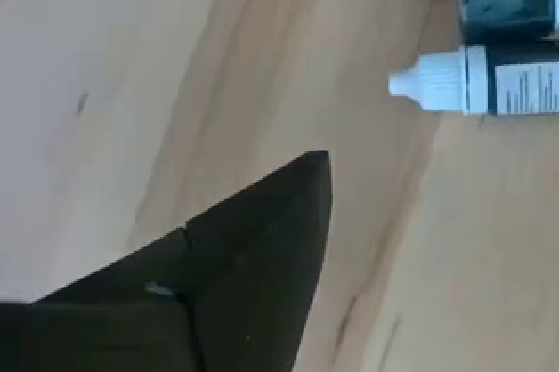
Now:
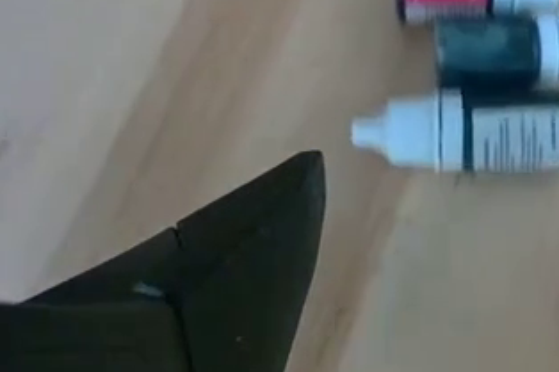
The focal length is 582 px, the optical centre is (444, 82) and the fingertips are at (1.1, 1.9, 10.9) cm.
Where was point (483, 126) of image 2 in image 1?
[505, 79]
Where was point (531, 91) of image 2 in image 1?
[547, 40]
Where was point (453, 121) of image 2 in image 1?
[478, 74]
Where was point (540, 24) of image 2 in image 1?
out of view
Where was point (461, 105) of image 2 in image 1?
[485, 60]
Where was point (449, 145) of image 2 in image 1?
[476, 95]
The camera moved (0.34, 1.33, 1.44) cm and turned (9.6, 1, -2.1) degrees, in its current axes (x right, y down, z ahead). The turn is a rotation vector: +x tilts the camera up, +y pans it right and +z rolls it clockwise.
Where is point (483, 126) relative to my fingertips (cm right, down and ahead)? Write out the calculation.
Same point in image 1: (505, 79)
Lens distortion: small
Corrected for the turn = (505, 79) rotated by (-9.6, -1, 2.1) degrees = (494, 179)
Disparity in y = 179 - 126 = 53 px
Pixels from centre = 179 - 82 = 97 px
Depth = (focal length × move down - pixels from centre × move ahead) / disparity = (582 × 1.33 - 97 × 1.44) / 53 = (774.06 - 139.68) / 53 = 634.38 / 53 = 12.0 cm
Right of the camera = (x - centre x) × depth / focal length = (483 - 444) × 12.0 / 582 = 0.8 cm
Down from the camera = (y - centre y) × depth / focal length = (126 - 82) × 12.0 / 582 = 0.9 cm
Offset = (right, down, depth) - fingertips = (0.8, 0.9, 12.0) - (1.1, 1.9, 10.9) = (-0.3, -1.0, 1.1) cm
Is that point where the fingertips would close? maybe
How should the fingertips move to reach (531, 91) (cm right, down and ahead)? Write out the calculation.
Same point in image 1: (547, 40)
Lens distortion: small
Corrected for the turn = (547, 40) rotated by (-9.6, -1, 2.1) degrees = (536, 141)
Disparity in y = 141 - 91 = 50 px
Pixels from centre = 141 - 82 = 59 px
Depth = (focal length × move down - pixels from centre × move ahead) / disparity = (582 × 1.33 - 59 × 1.44) / 50 = (774.06 - 84.96) / 50 = 689.1 / 50 = 13.8 cm
Right of the camera = (x - centre x) × depth / focal length = (531 - 444) × 13.8 / 582 = 2.1 cm
Down from the camera = (y - centre y) × depth / focal length = (91 - 82) × 13.8 / 582 = 0.2 cm
Offset = (right, down, depth) - fingertips = (2.1, 0.2, 13.8) - (1.1, 1.9, 10.9) = (1.0, -1.7, 2.9) cm
Is that point where the fingertips would close? no
